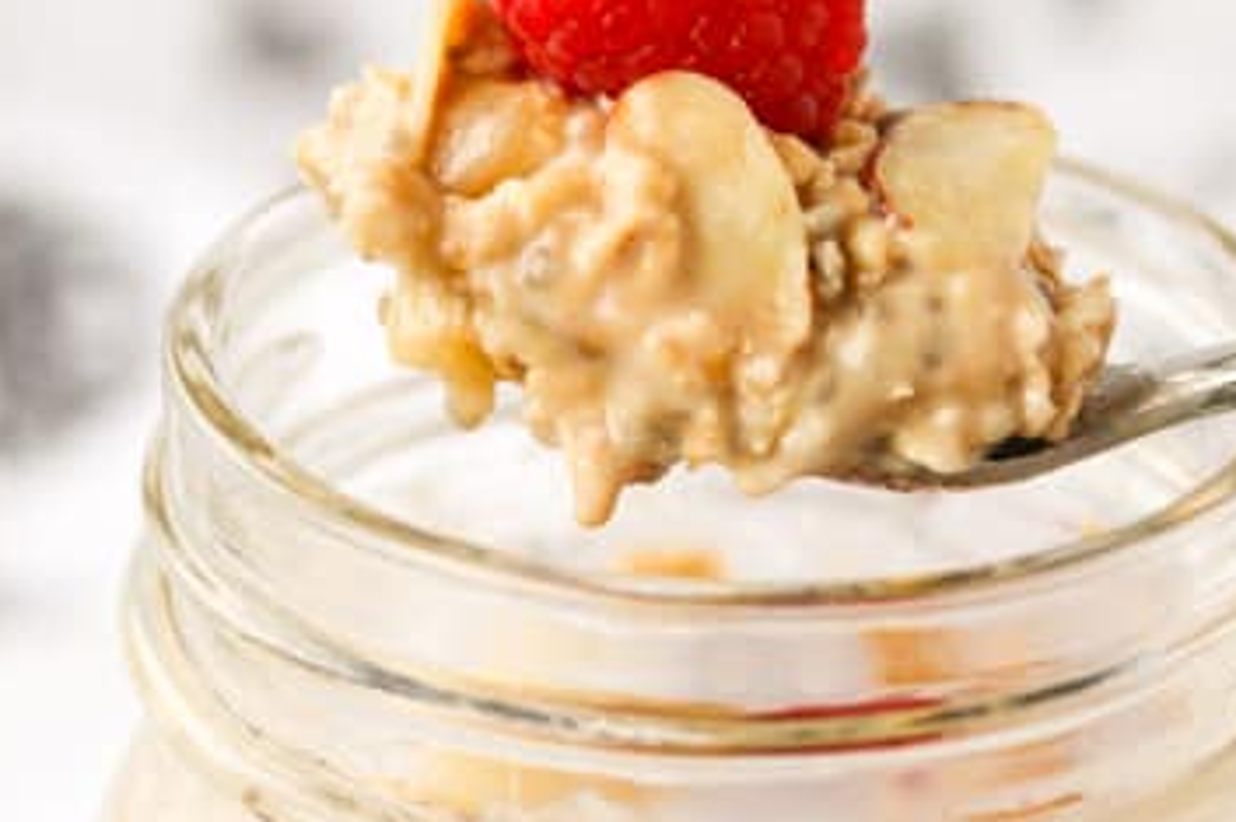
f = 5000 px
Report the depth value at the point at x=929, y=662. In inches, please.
It's roughly 11.4 in from the lens.
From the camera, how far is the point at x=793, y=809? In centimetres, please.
Its depth is about 29.3 cm.
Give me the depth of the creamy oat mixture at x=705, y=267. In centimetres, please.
29.5 cm.
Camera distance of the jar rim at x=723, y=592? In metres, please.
I'd estimate 0.284 m.
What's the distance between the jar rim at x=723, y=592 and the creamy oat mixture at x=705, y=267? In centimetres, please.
Somewhere around 2.2 cm.
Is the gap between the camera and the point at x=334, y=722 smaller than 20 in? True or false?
True.
